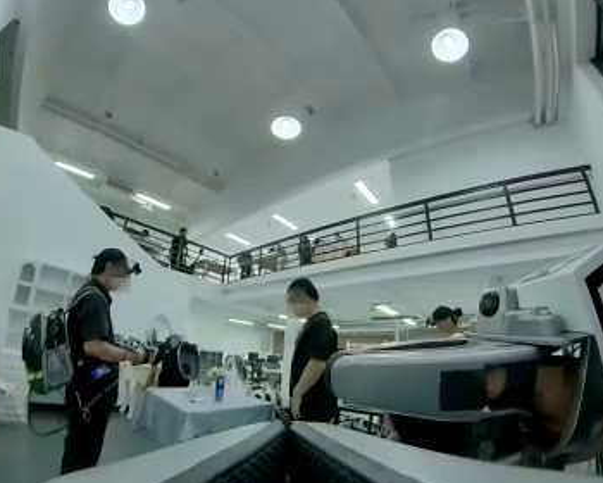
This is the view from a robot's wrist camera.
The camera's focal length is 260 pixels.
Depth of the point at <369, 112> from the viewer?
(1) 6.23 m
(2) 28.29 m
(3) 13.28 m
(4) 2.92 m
(1) 6.23 m
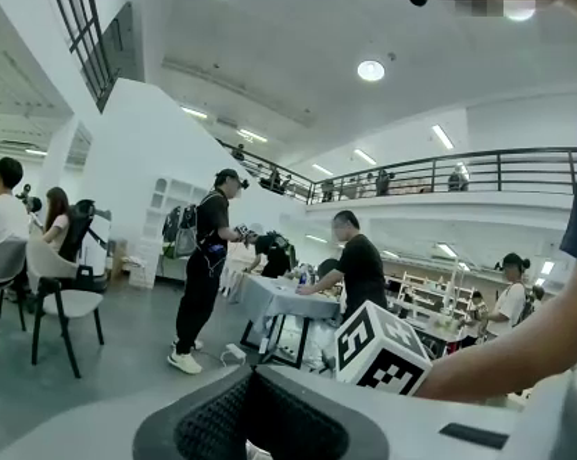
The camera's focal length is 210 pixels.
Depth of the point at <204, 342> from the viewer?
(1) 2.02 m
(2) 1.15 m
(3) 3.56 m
(1) 2.02 m
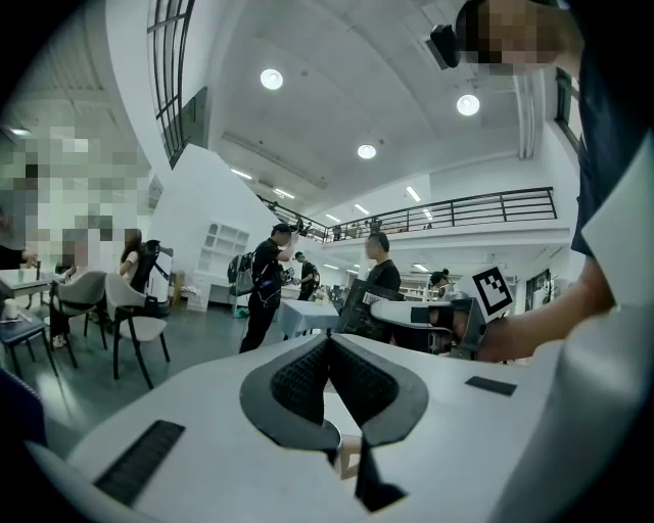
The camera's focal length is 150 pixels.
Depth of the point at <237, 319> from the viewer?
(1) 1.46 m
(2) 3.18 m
(2) 3.18 m
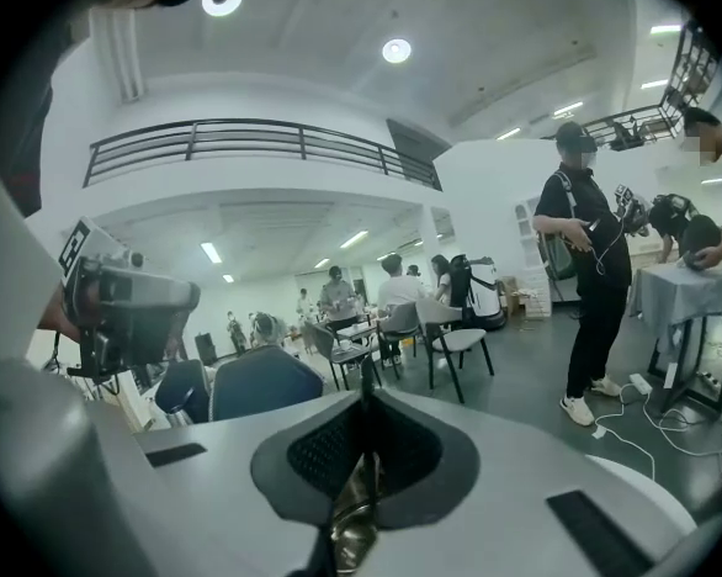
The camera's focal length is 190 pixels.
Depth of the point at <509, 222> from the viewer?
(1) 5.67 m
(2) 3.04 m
(2) 3.04 m
